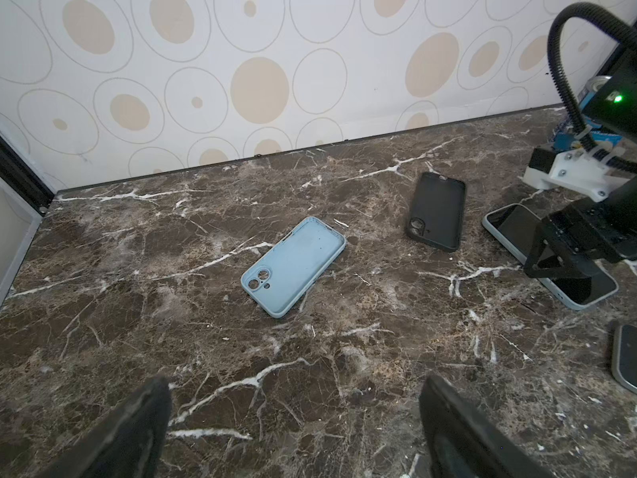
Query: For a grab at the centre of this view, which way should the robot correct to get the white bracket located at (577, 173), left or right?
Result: right
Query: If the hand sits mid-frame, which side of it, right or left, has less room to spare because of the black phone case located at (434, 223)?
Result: right
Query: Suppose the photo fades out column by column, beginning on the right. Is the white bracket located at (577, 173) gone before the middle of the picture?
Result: yes
